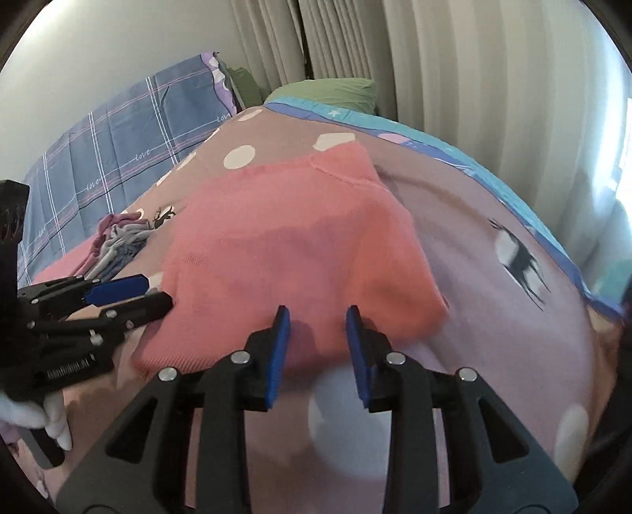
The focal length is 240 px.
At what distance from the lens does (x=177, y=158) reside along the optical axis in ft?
2.48

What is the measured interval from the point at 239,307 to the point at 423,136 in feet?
1.27

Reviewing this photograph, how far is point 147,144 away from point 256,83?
66.9cm

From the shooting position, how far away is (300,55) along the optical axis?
2.483ft

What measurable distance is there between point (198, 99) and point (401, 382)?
109.7 centimetres

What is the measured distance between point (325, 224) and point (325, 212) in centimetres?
1.1

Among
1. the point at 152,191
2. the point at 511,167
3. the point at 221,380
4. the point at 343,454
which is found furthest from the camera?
the point at 152,191

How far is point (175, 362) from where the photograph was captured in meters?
0.10

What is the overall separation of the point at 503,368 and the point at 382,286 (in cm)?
10.9

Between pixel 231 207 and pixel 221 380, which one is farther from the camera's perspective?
pixel 231 207

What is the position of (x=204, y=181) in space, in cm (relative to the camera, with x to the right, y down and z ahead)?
(-20.7, -12.8, 39.9)

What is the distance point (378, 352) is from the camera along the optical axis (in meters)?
0.08

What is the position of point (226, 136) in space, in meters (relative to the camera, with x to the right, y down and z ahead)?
(-0.209, -0.266, 0.493)

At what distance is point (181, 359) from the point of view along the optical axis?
105mm

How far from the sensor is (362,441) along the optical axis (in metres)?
0.09

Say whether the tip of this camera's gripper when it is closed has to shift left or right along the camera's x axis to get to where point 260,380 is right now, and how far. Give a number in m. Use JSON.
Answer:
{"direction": "left", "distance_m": 0.020}

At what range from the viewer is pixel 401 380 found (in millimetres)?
66

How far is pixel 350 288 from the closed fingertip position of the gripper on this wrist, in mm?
23

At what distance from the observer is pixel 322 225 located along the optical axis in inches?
5.95

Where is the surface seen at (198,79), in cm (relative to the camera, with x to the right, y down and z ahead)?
(-51.0, -73.5, 75.4)

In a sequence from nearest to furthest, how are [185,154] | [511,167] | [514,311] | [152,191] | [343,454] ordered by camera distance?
1. [343,454]
2. [514,311]
3. [511,167]
4. [152,191]
5. [185,154]

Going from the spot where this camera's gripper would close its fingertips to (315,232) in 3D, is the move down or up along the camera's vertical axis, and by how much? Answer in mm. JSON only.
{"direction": "up", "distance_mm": 48}

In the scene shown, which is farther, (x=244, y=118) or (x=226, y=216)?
(x=244, y=118)

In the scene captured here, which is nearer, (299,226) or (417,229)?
(299,226)

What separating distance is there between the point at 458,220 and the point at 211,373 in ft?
0.72

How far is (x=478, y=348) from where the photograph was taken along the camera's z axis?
12.3cm

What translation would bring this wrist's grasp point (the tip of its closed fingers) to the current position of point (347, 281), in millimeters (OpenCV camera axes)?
(15, -20, 3)
